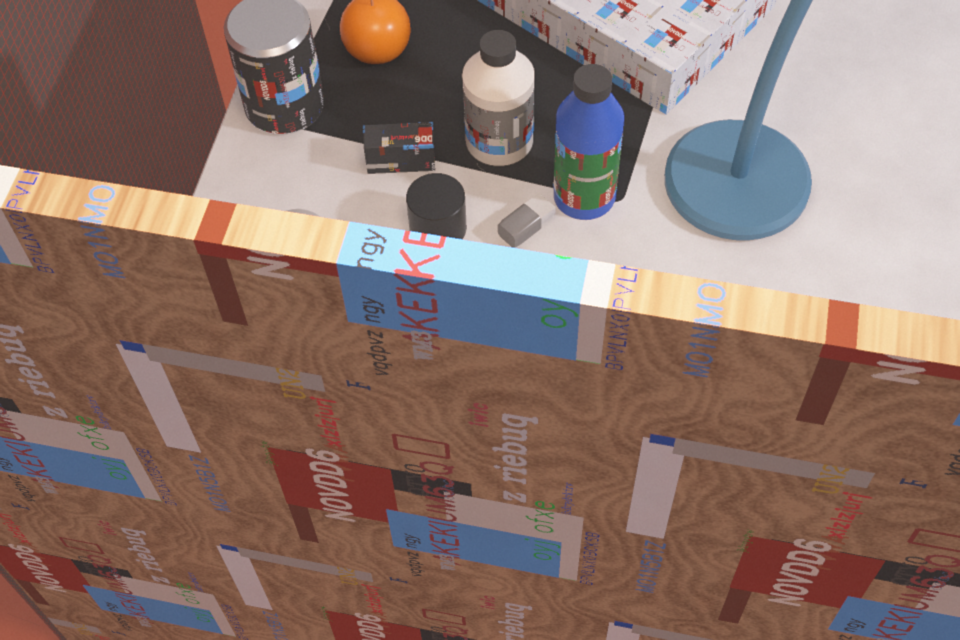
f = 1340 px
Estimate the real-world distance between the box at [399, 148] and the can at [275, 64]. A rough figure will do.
127 millimetres

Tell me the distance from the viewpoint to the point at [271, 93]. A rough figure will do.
1167 millimetres

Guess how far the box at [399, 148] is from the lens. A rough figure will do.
1164 millimetres

